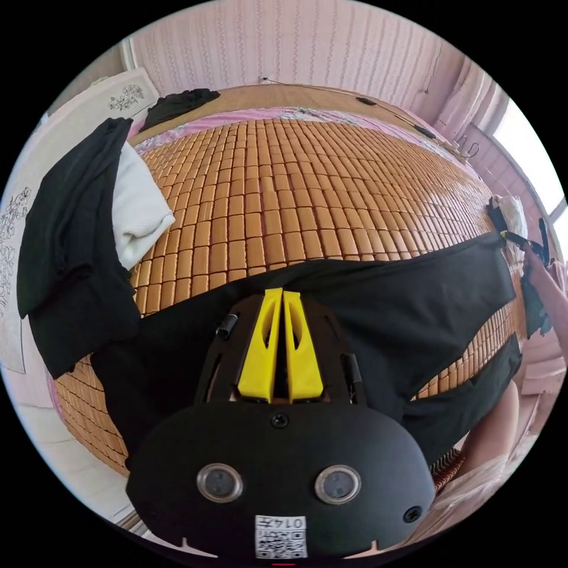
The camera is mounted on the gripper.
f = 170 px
Prompt: What's the as-the-crow-flies distance from point 180,192 to point 146,239? I need it in centimeters. A rough figure will do. Use a full sentence.
Response: Between point 180,192 and point 146,239, the distance is 15 centimeters.

Prompt: I'd like to know the distance between point 262,219 and point 186,196. I need it in centimeters. A rough figure will do. Use a full sentence.
Response: Measured point to point, point 262,219 and point 186,196 are 17 centimeters apart.

Prompt: Checking: how far is point 262,219 from my camera right now? I need it in centimeters. A rough figure will do. Use a full sentence.
Response: Point 262,219 lies at roughly 23 centimeters from the camera.

Prompt: So how far away from us is point 351,158 in this picture? I need it in centimeters. A rough figure will do. Use a full sentence.
Response: The photo places point 351,158 at a depth of 30 centimeters.

Prompt: Is it point 239,163 or point 146,239 that's farther from the camera? Use a full sentence.
Response: When point 239,163 and point 146,239 are compared by camera distance, the farther is point 239,163.

Prompt: Using depth, how far is point 217,158 from point 239,163? I need it in centimeters. A rough figure will do. Use a full sentence.
Response: From point 217,158 to point 239,163 it is 6 centimeters.

Prompt: Depth of point 186,196 from the viewer? I need it in centimeters. A rough figure will do. Use a full sentence.
Response: The scene depth at point 186,196 is 24 centimeters.

Prompt: From the camera's point of view, is point 217,158 more than 10 centimeters away? Write 1 for yes and 0 for no.
Response: 1

